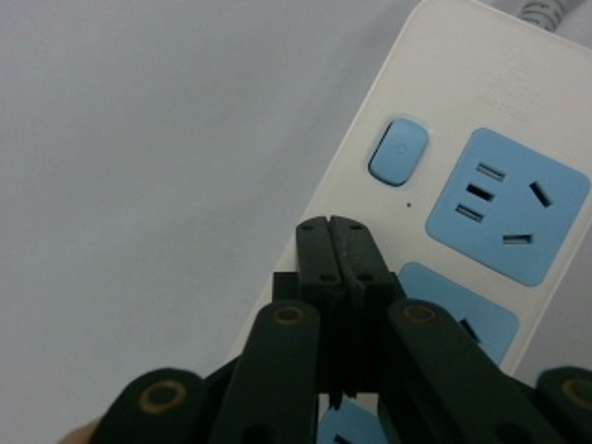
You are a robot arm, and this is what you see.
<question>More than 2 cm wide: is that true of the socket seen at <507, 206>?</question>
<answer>Yes.</answer>
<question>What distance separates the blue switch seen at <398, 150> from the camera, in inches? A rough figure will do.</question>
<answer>4</answer>
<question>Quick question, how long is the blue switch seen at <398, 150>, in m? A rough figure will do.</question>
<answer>0.02</answer>
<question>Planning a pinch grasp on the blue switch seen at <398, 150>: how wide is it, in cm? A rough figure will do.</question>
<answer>1</answer>
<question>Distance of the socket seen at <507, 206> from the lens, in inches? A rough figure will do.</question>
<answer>4</answer>
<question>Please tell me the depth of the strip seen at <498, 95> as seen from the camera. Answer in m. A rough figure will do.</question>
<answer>0.11</answer>
